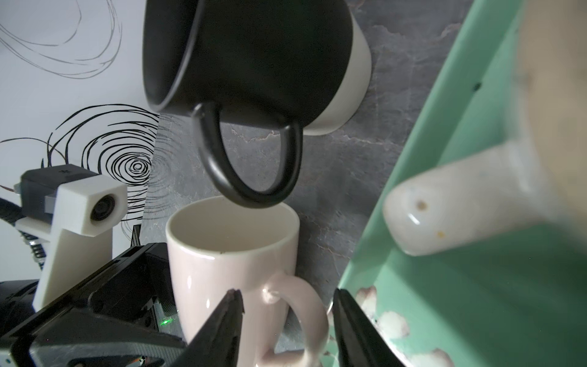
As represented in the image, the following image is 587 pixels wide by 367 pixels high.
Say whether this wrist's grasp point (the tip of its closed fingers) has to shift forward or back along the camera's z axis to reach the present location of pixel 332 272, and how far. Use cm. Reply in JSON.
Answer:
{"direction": "forward", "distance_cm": 4.3}

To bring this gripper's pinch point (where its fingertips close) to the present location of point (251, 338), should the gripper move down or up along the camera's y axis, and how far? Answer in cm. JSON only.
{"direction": "down", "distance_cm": 3.1}

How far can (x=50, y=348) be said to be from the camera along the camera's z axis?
0.110 m

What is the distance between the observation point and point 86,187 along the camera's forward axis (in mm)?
133

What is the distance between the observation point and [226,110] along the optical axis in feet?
0.263

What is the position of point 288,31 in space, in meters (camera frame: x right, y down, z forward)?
(0.001, -0.048, 0.069)

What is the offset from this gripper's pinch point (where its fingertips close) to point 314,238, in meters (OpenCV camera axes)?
(0.021, -0.012, 0.054)

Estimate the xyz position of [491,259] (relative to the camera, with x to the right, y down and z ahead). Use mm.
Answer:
(81, 29, 81)

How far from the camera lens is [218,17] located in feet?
0.179

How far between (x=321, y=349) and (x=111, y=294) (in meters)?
0.158

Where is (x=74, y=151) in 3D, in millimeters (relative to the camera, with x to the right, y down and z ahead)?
(-495, -68, 477)

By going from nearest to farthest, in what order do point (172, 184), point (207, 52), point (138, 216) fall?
1. point (207, 52)
2. point (172, 184)
3. point (138, 216)

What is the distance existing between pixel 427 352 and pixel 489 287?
0.131 feet

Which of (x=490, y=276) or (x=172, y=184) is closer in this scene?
(x=490, y=276)

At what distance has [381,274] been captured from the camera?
0.111 meters

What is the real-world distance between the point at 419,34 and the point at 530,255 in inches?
4.11

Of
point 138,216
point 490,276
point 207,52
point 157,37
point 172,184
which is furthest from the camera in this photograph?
point 138,216

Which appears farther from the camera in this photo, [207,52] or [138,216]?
[138,216]

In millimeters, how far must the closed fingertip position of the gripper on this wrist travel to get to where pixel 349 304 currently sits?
30

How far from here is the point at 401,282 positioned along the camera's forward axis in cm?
10.4

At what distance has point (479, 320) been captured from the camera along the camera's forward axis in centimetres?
8.3

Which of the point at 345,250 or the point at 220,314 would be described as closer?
the point at 220,314

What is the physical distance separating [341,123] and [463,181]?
0.305 feet

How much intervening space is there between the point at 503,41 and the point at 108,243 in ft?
0.883

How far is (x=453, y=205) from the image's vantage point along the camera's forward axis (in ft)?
0.154

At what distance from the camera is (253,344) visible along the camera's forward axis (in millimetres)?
115

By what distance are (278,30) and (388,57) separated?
0.083 m
